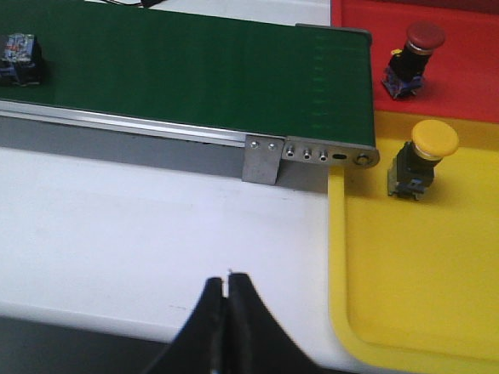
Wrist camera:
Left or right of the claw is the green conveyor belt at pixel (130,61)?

Left

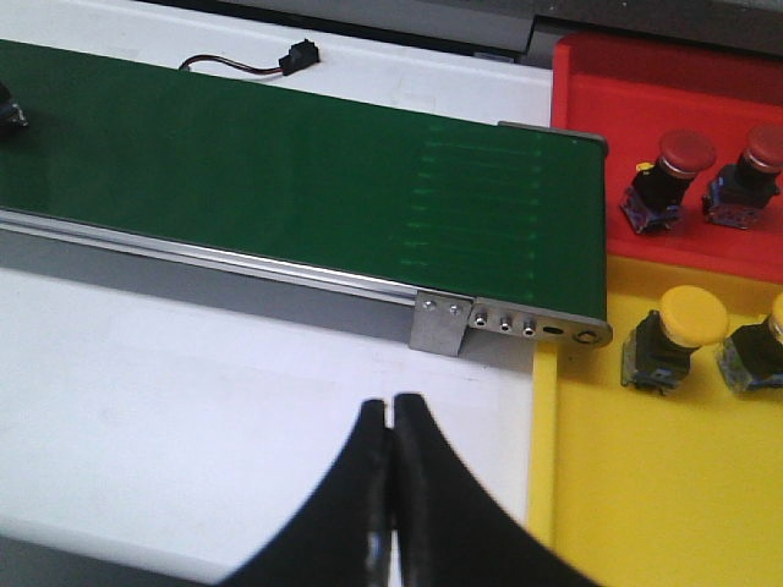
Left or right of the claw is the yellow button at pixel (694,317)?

Right

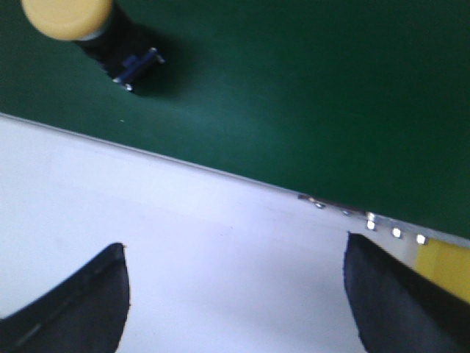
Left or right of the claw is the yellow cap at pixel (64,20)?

Left

